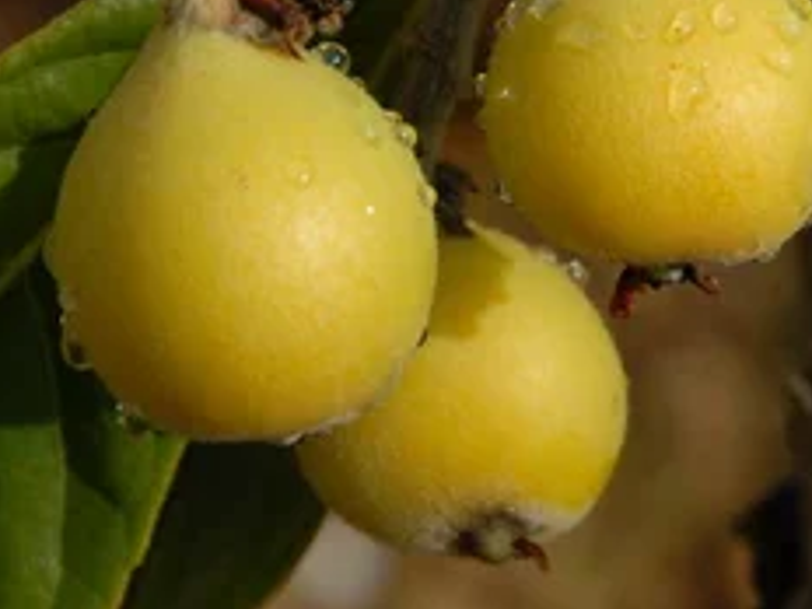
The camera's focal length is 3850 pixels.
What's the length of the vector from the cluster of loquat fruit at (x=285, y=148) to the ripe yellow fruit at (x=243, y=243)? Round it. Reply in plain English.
The direct distance between the cluster of loquat fruit at (x=285, y=148) and the ripe yellow fruit at (x=243, y=243) works out to 1 cm.
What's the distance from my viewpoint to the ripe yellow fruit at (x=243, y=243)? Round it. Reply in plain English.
In camera coordinates, the ripe yellow fruit at (x=243, y=243) has a depth of 32 cm.
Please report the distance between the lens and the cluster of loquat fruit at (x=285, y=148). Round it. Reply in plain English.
Measured from the camera, the cluster of loquat fruit at (x=285, y=148) is 32 cm away.
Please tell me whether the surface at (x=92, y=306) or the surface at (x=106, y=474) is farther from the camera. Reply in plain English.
Depth comparison of the surface at (x=92, y=306) and the surface at (x=106, y=474): the farther is the surface at (x=106, y=474).
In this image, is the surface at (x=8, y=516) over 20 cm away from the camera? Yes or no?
yes
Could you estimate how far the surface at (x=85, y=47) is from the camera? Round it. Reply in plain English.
The z-distance from the camera to the surface at (x=85, y=47) is 40 cm.
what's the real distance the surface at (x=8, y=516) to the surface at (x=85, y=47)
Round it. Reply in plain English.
Between the surface at (x=8, y=516) and the surface at (x=85, y=47), the distance is 5 cm.
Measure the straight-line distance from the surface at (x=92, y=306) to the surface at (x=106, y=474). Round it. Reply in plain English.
Taking depth into account, the surface at (x=92, y=306) and the surface at (x=106, y=474) are 9 cm apart.
